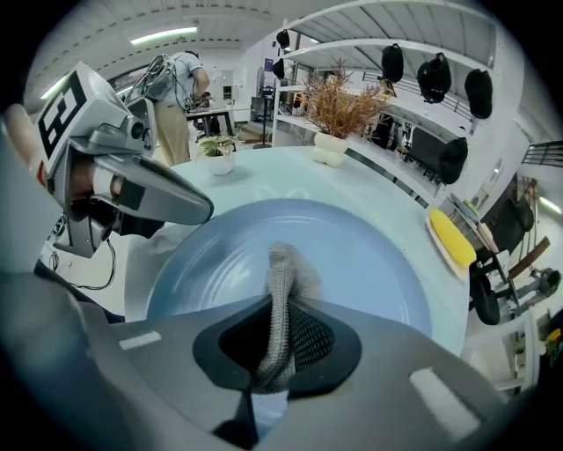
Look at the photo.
The estimated distance from the surface at (230, 211) to the grey knitted cloth at (281, 277) is 8.4 cm.
The 3D distance between the round blue plate at (378, 264) and the surface at (296, 253) comes to 10.5 cm.
Straight-line distance, the surface at (253, 213) to the surface at (388, 279): 17.4 cm.
The camera depth at the grey knitted cloth at (281, 277) is 10.7 cm.
